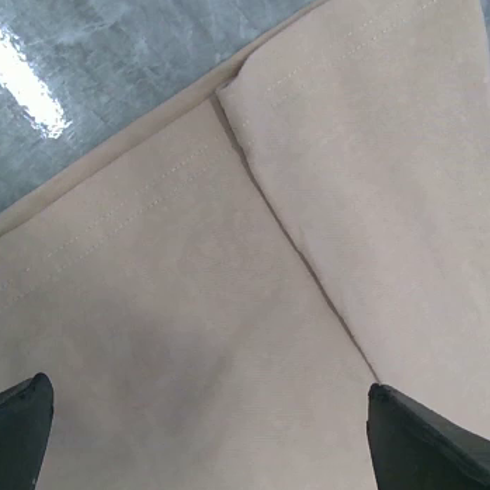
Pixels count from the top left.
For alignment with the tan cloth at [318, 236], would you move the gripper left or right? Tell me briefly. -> Looks like right.
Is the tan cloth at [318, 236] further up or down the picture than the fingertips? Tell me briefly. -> In the picture, the tan cloth at [318, 236] appears further up.
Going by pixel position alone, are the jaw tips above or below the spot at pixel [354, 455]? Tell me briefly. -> In the photo, the jaw tips are above the spot at pixel [354, 455].
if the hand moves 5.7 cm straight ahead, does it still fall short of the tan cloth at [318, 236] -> yes
